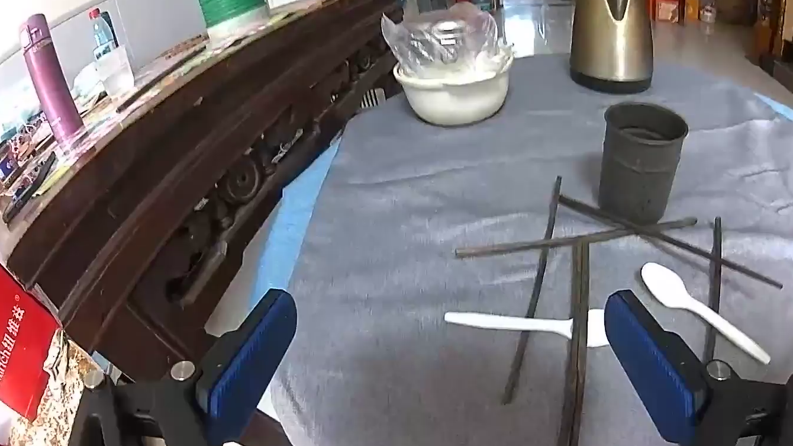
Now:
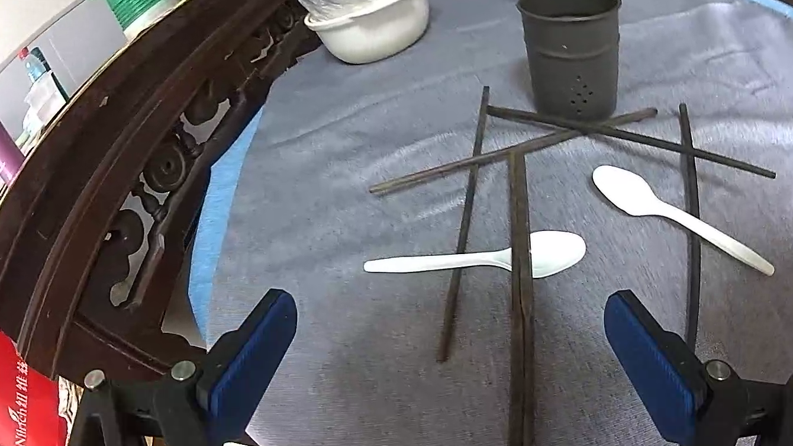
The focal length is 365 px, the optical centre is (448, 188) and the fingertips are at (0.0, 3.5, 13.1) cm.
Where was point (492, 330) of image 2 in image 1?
[550, 383]
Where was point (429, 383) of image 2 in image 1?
[491, 420]
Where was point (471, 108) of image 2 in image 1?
[544, 193]
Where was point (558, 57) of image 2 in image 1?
[630, 169]
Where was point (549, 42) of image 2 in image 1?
[626, 155]
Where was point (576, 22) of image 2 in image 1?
[651, 144]
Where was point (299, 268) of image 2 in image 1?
[376, 306]
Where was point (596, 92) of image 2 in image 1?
[653, 202]
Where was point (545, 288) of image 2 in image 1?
[596, 356]
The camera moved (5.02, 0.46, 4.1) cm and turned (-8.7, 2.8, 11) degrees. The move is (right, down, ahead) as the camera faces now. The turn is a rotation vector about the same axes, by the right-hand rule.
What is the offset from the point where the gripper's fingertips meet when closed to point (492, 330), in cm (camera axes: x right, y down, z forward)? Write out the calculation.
Same point in image 1: (550, 383)
Lens distortion: too large to triangulate
Depth by eye ≈ 17.8 cm
Right of the camera ≈ 2.3 cm
Down from the camera ≈ 7.3 cm
Offset = (right, down, depth) - fingertips = (2.3, 7.3, 17.8) - (0.0, 3.5, 13.1) = (2.3, 3.8, 4.7) cm
Between the fingers? no
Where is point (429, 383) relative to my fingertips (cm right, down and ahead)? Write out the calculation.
Same point in image 1: (491, 420)
Lens distortion: too large to triangulate
Depth by eye ≈ 16.6 cm
Right of the camera ≈ -1.0 cm
Down from the camera ≈ 9.9 cm
Offset = (right, down, depth) - fingertips = (-1.0, 9.9, 16.6) - (0.0, 3.5, 13.1) = (-1.0, 6.4, 3.5) cm
Between the fingers? no
